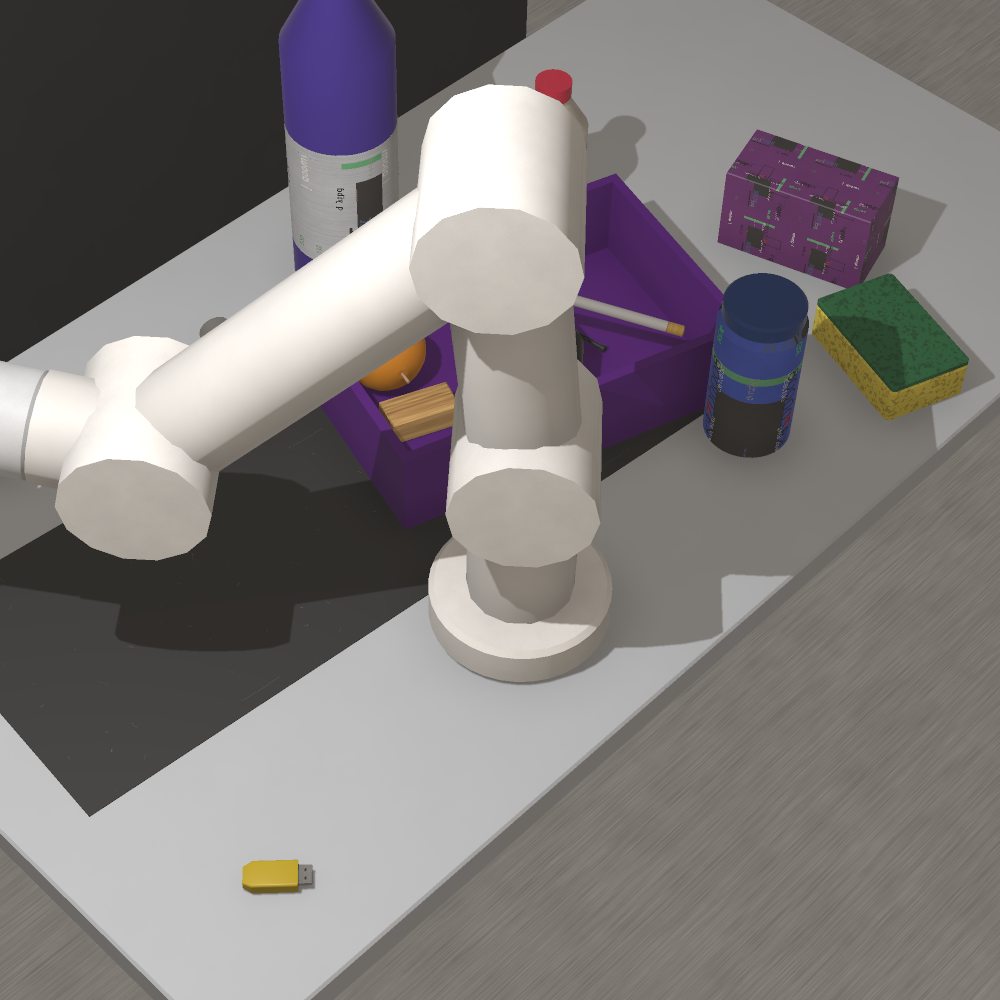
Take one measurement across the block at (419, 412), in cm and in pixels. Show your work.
Physical size: about 3.3 cm
Edge pixels: (413, 392), (426, 433)
Size in pixels = sqrt((426 - 413)^2 + (433 - 392)^2) = 43 px
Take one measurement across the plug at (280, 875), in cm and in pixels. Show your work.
Physical size: about 4.5 cm
Edge pixels: (242, 877), (311, 875)
Size in pixels = sqrt((311 - 242)^2 + (877 - 875)^2) = 69 px
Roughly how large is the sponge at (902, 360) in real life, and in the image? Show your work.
Physical size: about 11.8 cm
Edge pixels: (843, 290), (937, 401)
Size in pixels = sqrt((937 - 843)^2 + (401 - 290)^2) = 145 px
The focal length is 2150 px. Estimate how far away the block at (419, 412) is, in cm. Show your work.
Depth = focal length * physical size / size in pixels = 2150 * 3.3 / 43 = 165.0 cm
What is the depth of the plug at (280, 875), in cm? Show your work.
Depth = focal length * physical size / size in pixels = 2150 * 4.5 / 69 = 140.2 cm
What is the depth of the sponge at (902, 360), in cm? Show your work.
Depth = focal length * physical size / size in pixels = 2150 * 11.8 / 145 = 175.0 cm
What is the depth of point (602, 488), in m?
1.636
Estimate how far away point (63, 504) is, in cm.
137.2
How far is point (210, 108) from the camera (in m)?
2.034
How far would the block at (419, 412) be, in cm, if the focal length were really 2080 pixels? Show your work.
Depth = focal length * physical size / size in pixels = 2080 * 3.3 / 43 = 159.6 cm
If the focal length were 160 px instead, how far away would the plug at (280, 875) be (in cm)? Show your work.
Depth = focal length * physical size / size in pixels = 160 * 4.5 / 69 = 10.4 cm
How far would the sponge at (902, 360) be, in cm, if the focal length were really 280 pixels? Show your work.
Depth = focal length * physical size / size in pixels = 280 * 11.8 / 145 = 22.8 cm
